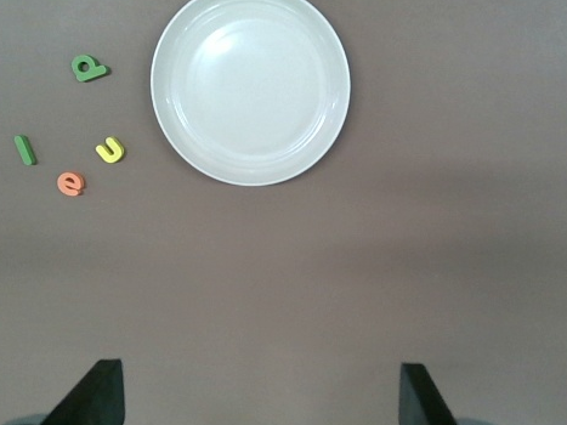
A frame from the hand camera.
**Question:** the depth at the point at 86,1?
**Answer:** Somewhere near 46.7 centimetres.

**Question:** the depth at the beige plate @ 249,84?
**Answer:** Somewhere near 48.7 centimetres.

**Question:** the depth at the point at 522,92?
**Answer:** Somewhere near 49.0 centimetres.

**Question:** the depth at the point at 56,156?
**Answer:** Somewhere near 51.5 centimetres.

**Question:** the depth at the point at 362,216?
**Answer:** Somewhere near 53.3 centimetres.

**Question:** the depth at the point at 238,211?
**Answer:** Somewhere near 53.2 centimetres.

